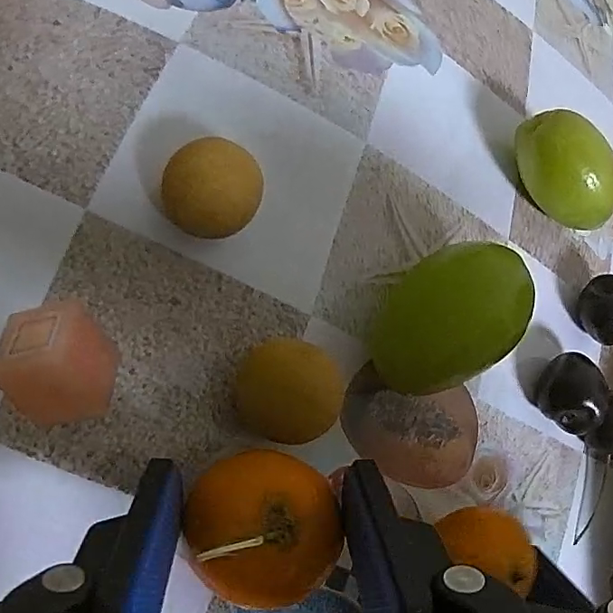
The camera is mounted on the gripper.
Query: How wide is the orange near column 263, row 497, for grasping purposes (inches)? Tell me briefly.
Result: I'd estimate 1.3 inches.
Query: What's the distance to the green fruit near column 459, row 309 from the camera position (inches)? Tell me briefly.
Result: 5.3 inches or so.
Query: In three-dimensional space, how far apart are the orange near column 263, row 497 and the small tan fruit near column 212, row 183 (inches)? Tell me briefly.
Result: roughly 2.8 inches
